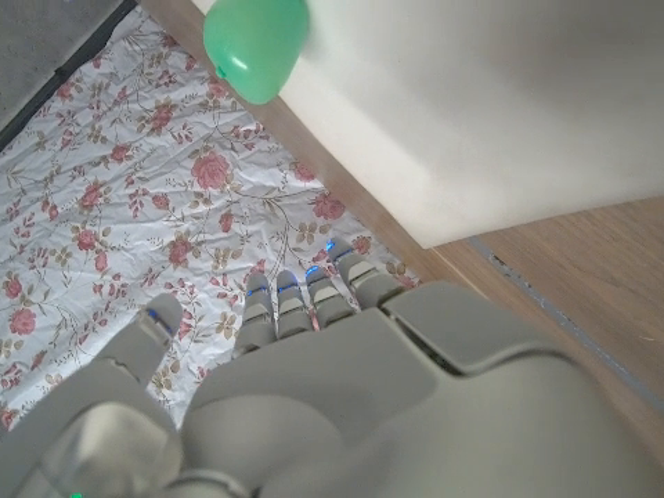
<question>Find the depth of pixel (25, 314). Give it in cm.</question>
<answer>60.8</answer>
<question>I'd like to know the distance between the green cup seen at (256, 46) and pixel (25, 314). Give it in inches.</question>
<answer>32.0</answer>
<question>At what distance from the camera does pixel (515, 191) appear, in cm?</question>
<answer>21.6</answer>
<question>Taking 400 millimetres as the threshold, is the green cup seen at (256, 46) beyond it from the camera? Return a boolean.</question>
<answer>False</answer>
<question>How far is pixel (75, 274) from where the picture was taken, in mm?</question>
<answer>620</answer>
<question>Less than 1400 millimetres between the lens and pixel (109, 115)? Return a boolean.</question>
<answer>True</answer>
